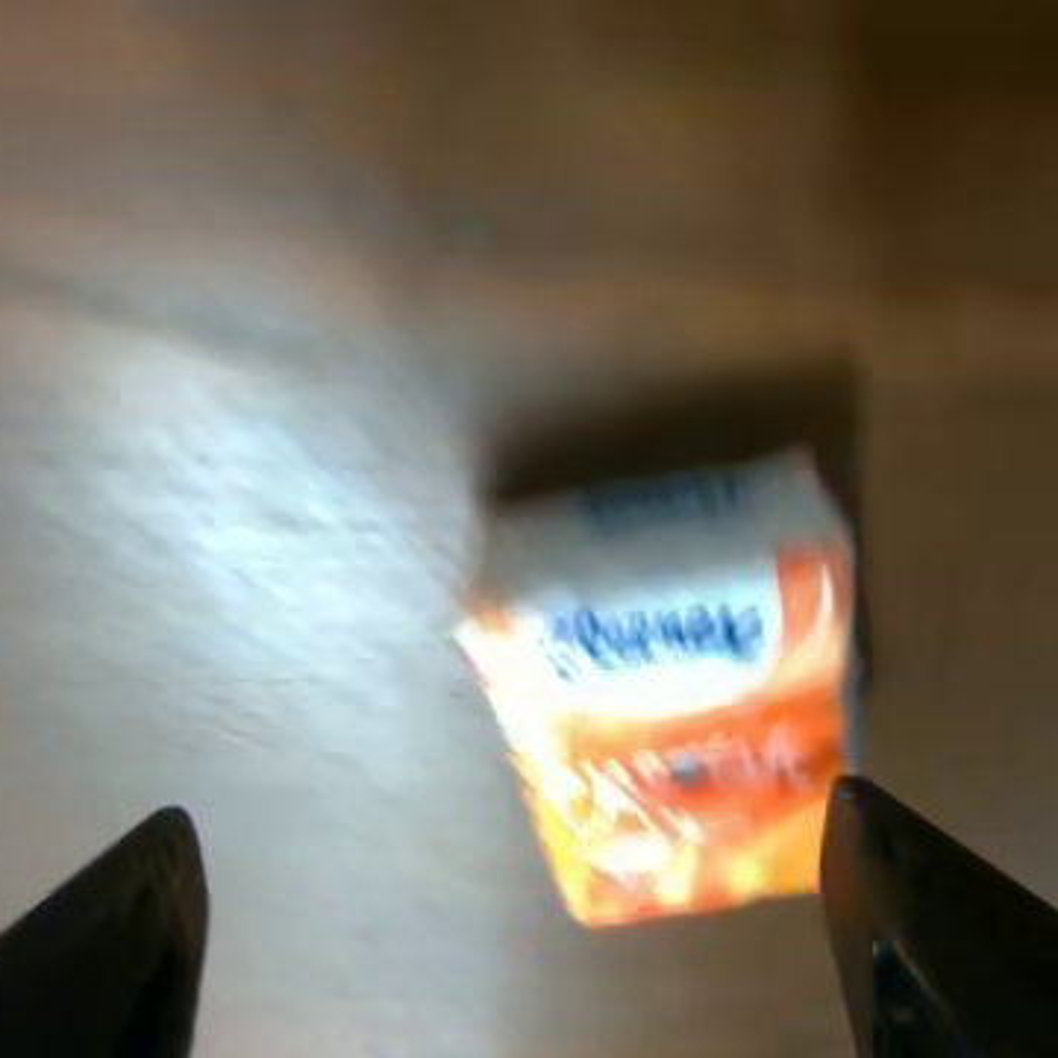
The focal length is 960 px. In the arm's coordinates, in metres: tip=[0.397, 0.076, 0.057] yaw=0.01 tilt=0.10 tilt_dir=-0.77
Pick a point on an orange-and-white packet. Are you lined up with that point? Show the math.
Orange-and-white packet: pixel (656, 621)
Spot straight below the gripper: (459, 537)
Offset right in the picture ~ 0.027 m
Offset up in the picture ~ 0.000 m
Picture right, in the arm's axes = (cos(yaw), sin(yaw)) = (cos(0.01), sin(0.01)) = (1.000, 0.010)
Picture up, in the arm's axes = (-sin(yaw), cos(yaw)) = (-0.010, 1.000)
Move = offset right * picture right + offset up * picture up = 0.027 * (1.000, 0.010) + 0.000 * (-0.010, 1.000) = (0.027, 0.000) m
New position = tip + move = (0.397, 0.076) + (0.027, 0.000) = (0.424, 0.076) m
Distance to move = sqrt(0.027**2 + 0.000**2) = 0.027 m
Lined up (within 0.02 m)? 0.027 >= 0.02, so no
